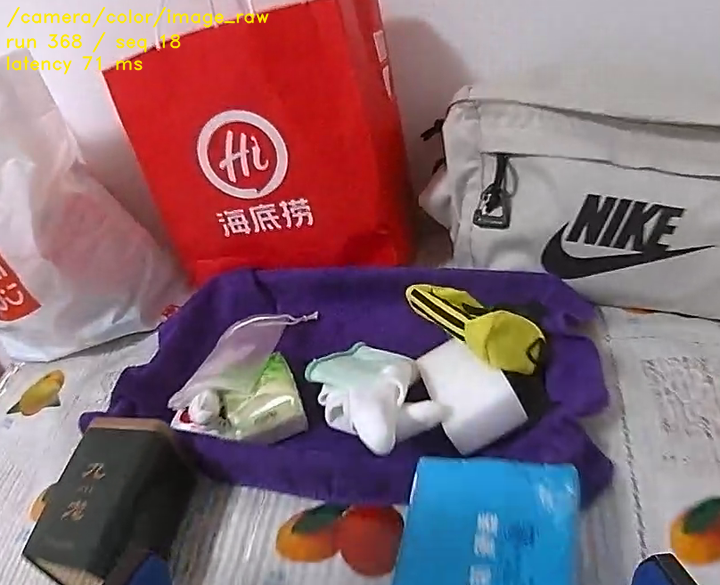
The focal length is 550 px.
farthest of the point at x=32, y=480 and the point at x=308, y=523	the point at x=32, y=480
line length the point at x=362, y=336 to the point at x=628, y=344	22.2 cm
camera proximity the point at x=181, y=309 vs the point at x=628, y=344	the point at x=628, y=344
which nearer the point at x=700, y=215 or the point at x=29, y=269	the point at x=700, y=215
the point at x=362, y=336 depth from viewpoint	46.9 cm
